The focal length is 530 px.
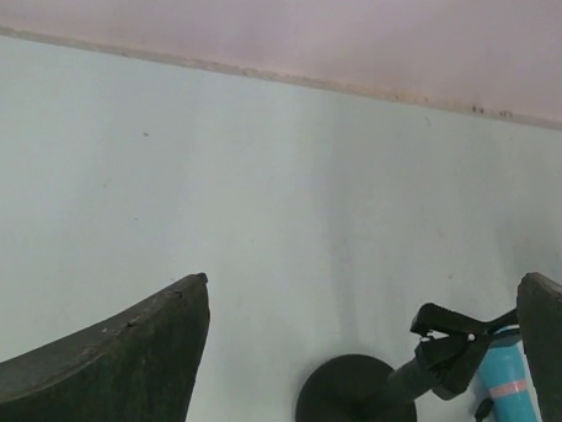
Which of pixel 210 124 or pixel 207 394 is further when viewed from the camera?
pixel 210 124

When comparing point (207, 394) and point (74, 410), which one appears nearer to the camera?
point (74, 410)

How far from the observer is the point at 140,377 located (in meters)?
0.109

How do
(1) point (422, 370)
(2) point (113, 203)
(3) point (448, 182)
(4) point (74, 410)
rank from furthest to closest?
(3) point (448, 182) > (2) point (113, 203) > (1) point (422, 370) > (4) point (74, 410)

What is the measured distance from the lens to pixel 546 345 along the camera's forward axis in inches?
4.58

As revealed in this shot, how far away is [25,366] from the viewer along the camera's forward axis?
0.092m

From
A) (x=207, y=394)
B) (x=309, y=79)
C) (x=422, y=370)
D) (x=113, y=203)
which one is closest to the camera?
(x=422, y=370)

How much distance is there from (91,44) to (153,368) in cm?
60.5

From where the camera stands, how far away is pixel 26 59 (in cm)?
61.0

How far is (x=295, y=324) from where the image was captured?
19.83 inches

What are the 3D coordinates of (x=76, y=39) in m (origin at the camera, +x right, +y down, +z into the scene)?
(-0.228, -0.194, 0.647)

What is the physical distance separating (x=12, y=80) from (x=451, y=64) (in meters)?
0.500

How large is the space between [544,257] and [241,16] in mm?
453

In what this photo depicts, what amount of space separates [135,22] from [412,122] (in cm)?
34.6

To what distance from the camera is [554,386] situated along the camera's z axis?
0.111m

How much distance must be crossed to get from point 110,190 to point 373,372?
0.306 metres

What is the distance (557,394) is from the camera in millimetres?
109

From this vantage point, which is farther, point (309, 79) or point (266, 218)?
point (309, 79)

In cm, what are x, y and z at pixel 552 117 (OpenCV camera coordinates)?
(40.7, -14.2, 74.3)

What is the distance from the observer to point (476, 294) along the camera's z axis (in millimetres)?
554

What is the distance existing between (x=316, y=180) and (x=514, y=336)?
0.345m

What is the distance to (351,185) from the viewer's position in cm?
60.1

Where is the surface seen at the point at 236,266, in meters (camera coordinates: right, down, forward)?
(-0.040, 0.054, 0.525)
